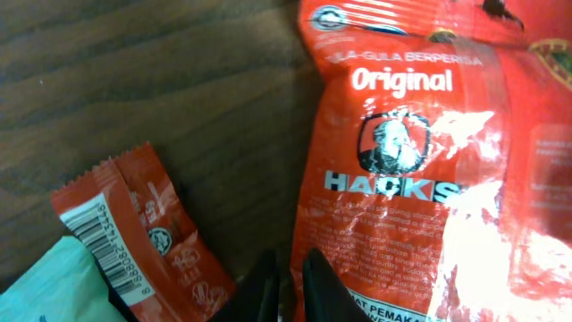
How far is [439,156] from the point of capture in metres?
0.075

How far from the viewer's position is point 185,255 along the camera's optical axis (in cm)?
8.4

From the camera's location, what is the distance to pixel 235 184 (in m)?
0.095

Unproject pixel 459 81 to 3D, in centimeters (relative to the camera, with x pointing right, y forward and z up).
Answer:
(4.6, 7.7, 2.1)

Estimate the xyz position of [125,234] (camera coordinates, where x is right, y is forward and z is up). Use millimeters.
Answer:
(-45, 80, -20)

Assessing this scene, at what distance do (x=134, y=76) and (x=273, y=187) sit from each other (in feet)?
0.184

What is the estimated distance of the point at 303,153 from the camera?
0.097 meters

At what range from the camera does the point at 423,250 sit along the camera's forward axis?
0.250 feet

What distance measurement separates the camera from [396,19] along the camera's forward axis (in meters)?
0.087

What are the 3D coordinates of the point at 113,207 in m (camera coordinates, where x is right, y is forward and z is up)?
(-0.049, 0.081, -0.013)

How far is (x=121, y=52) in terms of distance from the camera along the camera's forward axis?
89 mm

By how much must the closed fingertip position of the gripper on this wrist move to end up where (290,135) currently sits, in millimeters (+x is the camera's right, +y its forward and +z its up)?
(2, 1, 42)

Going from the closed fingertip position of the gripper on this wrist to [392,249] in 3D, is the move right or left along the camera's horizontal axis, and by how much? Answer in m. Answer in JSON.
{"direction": "right", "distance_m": 0.029}

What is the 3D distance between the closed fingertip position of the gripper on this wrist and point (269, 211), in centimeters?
1.8

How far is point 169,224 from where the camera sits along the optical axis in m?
0.083

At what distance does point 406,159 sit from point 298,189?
0.119ft

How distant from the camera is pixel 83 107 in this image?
3.50 inches

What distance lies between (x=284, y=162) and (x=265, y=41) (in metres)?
0.039

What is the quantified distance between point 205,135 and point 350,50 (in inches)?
2.01

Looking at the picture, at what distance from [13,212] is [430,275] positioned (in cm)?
12.4

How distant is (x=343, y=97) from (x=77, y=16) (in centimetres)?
8.4
